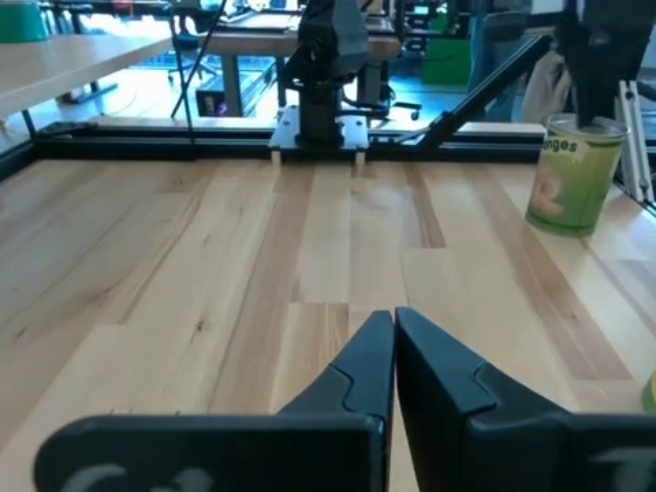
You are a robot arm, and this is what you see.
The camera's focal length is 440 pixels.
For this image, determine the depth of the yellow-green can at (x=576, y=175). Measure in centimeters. About 37.6 centimetres
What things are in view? Labelled can, black gripper jaws, robot arms, tables
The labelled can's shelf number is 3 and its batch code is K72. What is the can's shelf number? 3
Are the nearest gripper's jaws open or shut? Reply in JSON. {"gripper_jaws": "shut"}
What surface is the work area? A light wooden tabletop
